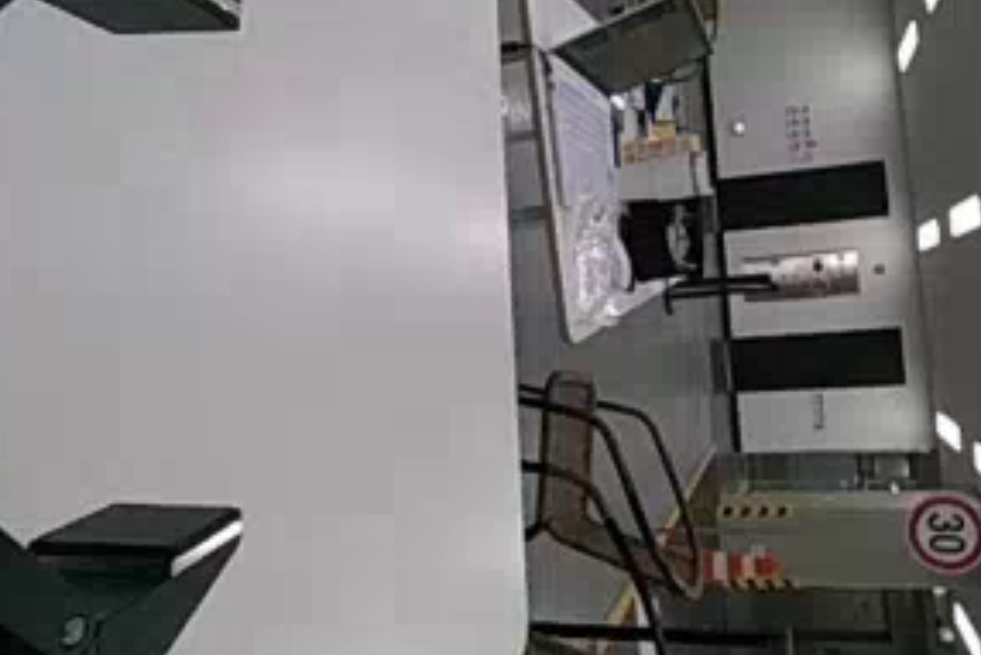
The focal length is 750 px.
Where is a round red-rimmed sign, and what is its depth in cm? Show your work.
Location: (948, 533)
Edge pixels: (948, 495), (948, 574)
Size in pixels = 574 - 495 = 79 px
Physical size: about 47.6 cm
Distance from the camera = focal length * physical size / size in pixels = 750 * 47.6 / 79 = 451.9 cm
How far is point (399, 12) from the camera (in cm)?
51.6
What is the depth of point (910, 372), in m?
9.662
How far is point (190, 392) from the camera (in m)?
0.327
